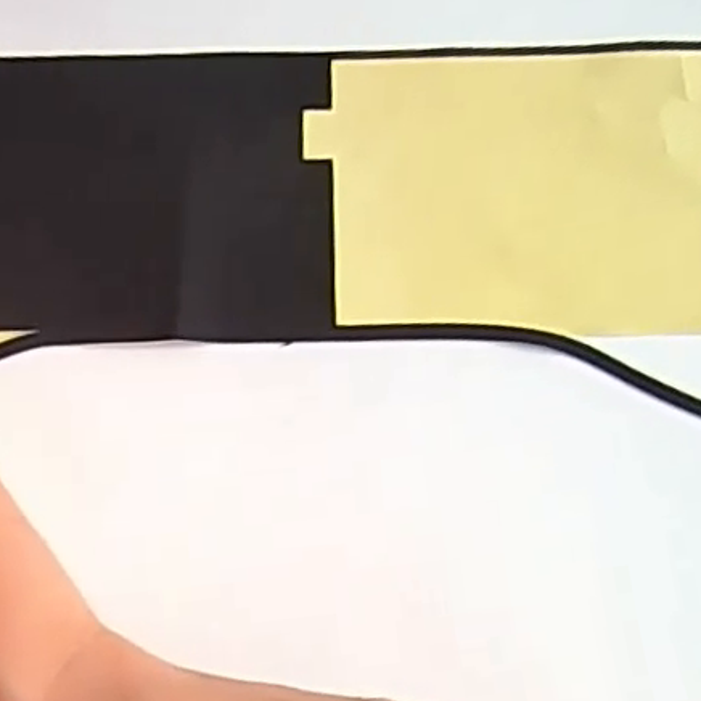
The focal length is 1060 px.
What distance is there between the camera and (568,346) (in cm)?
32.9

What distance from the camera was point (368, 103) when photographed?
14.34 inches

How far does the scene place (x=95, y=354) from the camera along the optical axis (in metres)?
0.33

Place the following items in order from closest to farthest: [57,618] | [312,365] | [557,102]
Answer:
[57,618], [312,365], [557,102]

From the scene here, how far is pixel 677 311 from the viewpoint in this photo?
33.5 cm

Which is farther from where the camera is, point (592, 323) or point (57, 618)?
point (592, 323)

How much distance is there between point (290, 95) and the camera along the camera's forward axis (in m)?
0.37

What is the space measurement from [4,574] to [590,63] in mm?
260

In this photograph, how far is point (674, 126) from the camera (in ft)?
1.18

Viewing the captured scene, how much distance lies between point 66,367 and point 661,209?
0.20 meters

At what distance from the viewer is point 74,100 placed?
0.37m

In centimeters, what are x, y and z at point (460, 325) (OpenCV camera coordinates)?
(3.4, -0.8, 33.0)

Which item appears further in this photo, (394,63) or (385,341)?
(394,63)

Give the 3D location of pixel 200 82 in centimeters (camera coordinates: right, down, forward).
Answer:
(-5.3, -9.3, 36.9)

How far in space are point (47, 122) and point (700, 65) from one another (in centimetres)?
22.7

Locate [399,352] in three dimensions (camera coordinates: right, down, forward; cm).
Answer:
(1.5, 0.1, 32.9)

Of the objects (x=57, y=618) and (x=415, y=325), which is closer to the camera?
(x=57, y=618)

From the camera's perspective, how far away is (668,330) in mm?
333

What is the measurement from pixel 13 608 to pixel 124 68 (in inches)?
8.26

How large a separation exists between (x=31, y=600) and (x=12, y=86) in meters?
0.21

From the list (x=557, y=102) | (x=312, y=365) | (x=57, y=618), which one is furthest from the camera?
(x=557, y=102)

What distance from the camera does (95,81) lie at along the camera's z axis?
370 mm

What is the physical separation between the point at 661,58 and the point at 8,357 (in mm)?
241
